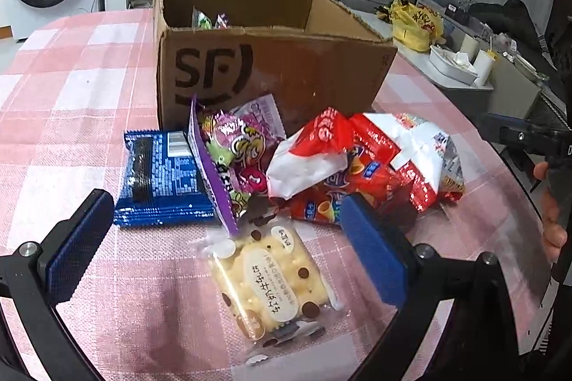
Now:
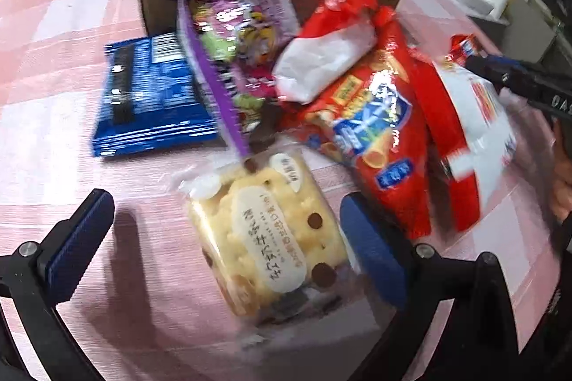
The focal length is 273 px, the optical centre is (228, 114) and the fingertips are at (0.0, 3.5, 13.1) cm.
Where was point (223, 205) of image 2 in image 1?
[237, 262]
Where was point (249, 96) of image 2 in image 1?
[240, 192]
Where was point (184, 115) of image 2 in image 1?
[191, 201]
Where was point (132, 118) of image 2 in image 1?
[149, 199]
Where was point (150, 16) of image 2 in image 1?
[165, 115]
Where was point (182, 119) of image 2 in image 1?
[189, 204]
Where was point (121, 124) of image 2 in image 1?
[139, 202]
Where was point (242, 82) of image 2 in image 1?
[236, 181]
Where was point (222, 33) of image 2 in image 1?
[223, 142]
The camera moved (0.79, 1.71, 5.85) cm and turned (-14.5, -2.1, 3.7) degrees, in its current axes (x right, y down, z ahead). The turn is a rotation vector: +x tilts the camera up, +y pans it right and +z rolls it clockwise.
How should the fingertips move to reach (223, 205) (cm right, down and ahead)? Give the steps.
Same point in image 1: (237, 262)
Lens distortion: too large to triangulate
Depth ~ 12.8 cm
Right of the camera = (x - centre x) * depth / focal length = (223 - 228) * 12.8 / 273 = -0.2 cm
Down from the camera = (y - centre y) * depth / focal length = (205 - 114) * 12.8 / 273 = 4.3 cm
From the fingertips = (right, down, depth) - fingertips = (-0.2, 4.3, 12.8) - (0.0, 3.5, 13.1) = (-0.2, 0.8, -0.3) cm
Between the fingers? yes
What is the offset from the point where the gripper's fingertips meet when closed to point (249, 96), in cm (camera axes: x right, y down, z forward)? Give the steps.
Same point in image 1: (240, 192)
Lens distortion: too large to triangulate
Depth ~ 16.7 cm
Right of the camera = (x - centre x) * depth / focal length = (249 - 228) * 16.7 / 273 = 1.3 cm
Down from the camera = (y - centre y) * depth / focal length = (96 - 114) * 16.7 / 273 = -1.1 cm
From the fingertips = (right, down, depth) - fingertips = (1.3, -1.1, 16.7) - (0.0, 3.5, 13.1) = (1.3, -4.6, 3.6) cm
Between the fingers? no
